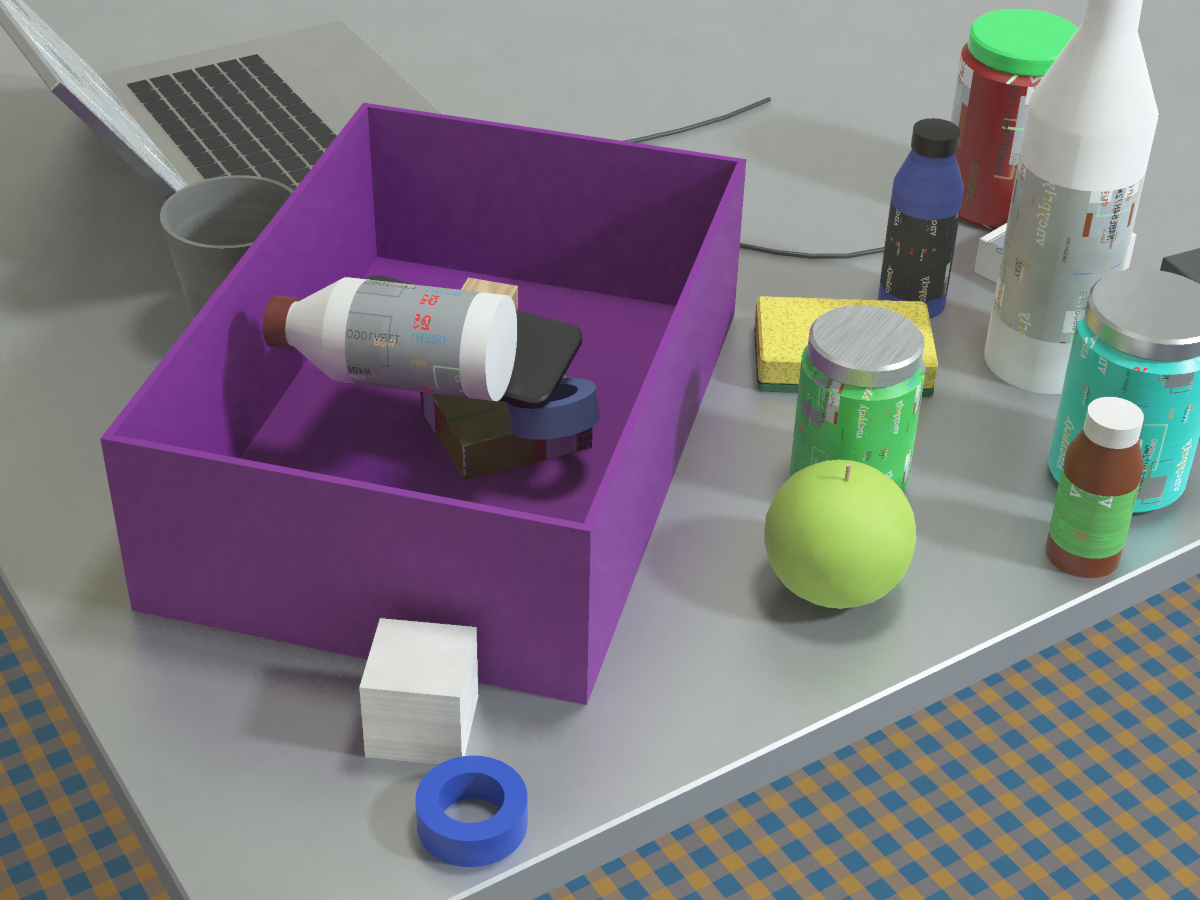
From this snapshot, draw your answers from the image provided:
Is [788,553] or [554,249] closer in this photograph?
[788,553]

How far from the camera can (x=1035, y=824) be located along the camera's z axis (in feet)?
6.858

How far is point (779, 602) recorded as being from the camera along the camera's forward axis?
1.052m

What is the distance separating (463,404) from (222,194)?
0.776 ft

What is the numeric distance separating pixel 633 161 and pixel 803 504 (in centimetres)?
31.3

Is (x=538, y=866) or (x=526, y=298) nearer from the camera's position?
(x=538, y=866)

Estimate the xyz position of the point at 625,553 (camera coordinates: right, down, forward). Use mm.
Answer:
(14, 56, 1020)

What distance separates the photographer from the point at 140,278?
1.297 meters

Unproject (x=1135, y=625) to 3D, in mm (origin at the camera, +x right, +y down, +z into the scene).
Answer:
(668, 219, 2347)

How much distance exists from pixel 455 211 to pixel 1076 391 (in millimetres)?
438

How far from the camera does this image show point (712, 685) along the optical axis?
1000mm

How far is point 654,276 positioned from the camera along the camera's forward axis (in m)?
1.269

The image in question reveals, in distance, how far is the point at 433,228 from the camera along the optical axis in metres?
1.293

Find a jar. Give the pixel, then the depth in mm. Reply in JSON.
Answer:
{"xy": [1141, 368], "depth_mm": 1051}

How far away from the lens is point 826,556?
1.002 metres

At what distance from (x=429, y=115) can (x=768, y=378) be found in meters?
0.284

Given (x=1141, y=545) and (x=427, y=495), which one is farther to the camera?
(x=1141, y=545)

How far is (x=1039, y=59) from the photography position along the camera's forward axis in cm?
128.4
